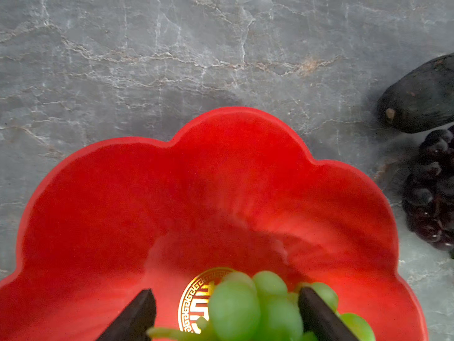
Query: In a straight line, how far is the blackish avocado from the fingertips? Reply in plain English.
Result: The Euclidean distance from the gripper fingertips to the blackish avocado is 8 in.
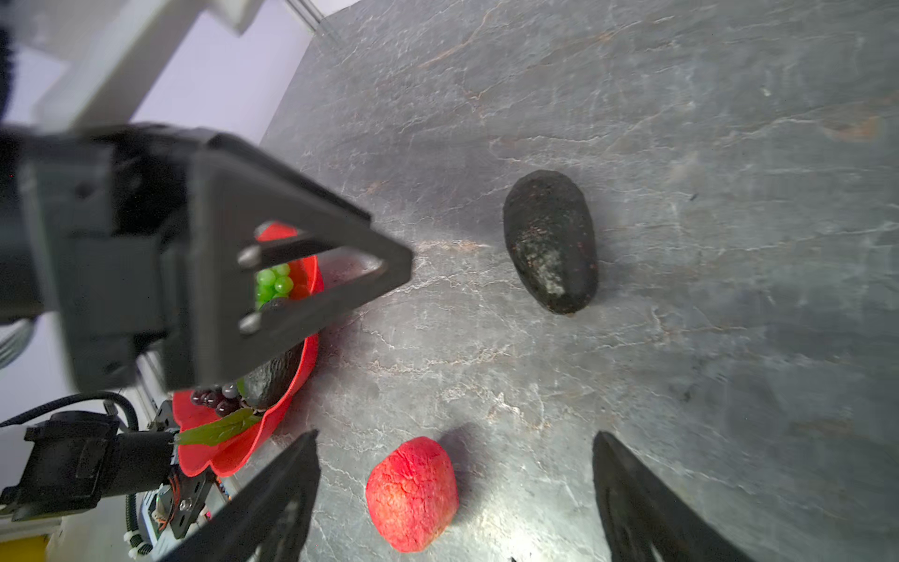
Query: In a straight line, how far is the small red fruit from the fingertips? Reply in plain English.
Result: The Euclidean distance from the gripper fingertips to the small red fruit is 5 in.
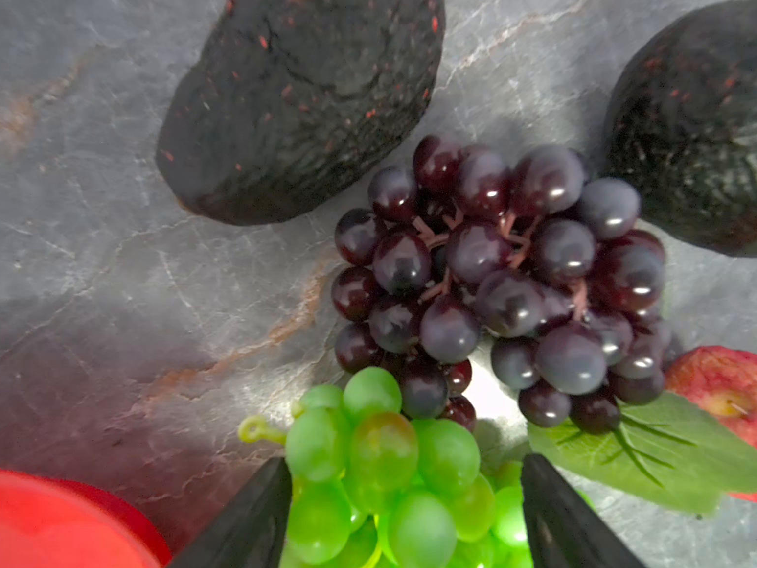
Query: In a straight line, how far is the fruit bowl near x=25, y=529 from the fingertips? Reply in plain English.
Result: The Euclidean distance from the gripper fingertips to the fruit bowl near x=25, y=529 is 6 in.
